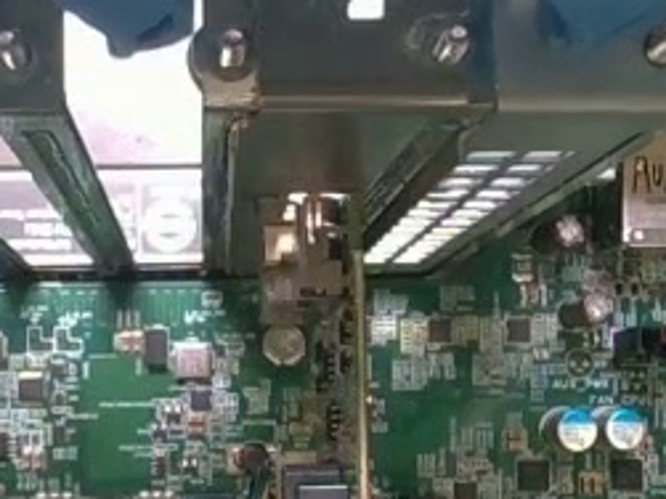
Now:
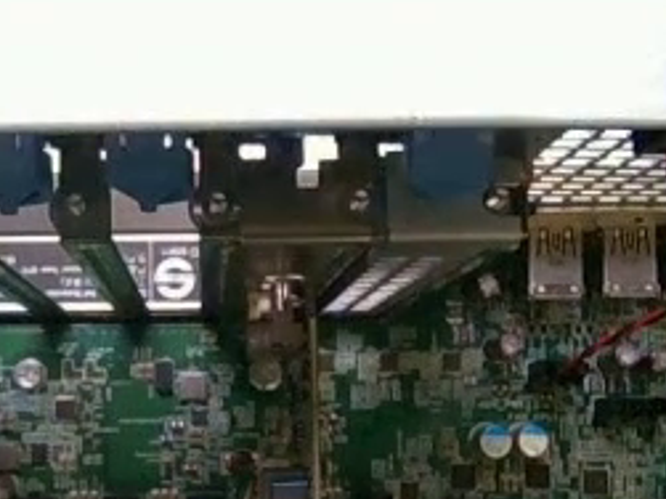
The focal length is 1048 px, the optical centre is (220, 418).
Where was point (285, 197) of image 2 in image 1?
[336, 41]
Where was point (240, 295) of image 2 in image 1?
[251, 242]
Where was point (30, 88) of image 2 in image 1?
out of view
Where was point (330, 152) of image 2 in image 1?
out of view
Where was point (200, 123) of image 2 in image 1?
out of view
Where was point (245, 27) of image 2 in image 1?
out of view
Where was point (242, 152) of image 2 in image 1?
out of view
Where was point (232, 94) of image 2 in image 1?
out of view
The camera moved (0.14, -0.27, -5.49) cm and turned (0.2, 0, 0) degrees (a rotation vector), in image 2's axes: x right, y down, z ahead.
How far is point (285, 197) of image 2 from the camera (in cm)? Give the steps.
Same point in image 1: (336, 41)
Lens distortion: small
Corrected for the turn = (336, 41) rotated by (-0.2, 0, 0) degrees = (336, 45)
Disparity in y = 45 - 197 = -152 px
Pixels from centre = 45 - 418 = -373 px
Depth = (focal length * move down - pixels from centre * move ahead) / disparity = (1048 * (-0.27) - (-373) * (-5.49)) / (-152) = (-282.96 - 2047.77) / (-152) = -2330.73 / (-152) = 15.3 cm
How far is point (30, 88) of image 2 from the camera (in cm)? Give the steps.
Same point in image 1: out of view, so can't triangulate
Estimated depth ~ 11.0 cm
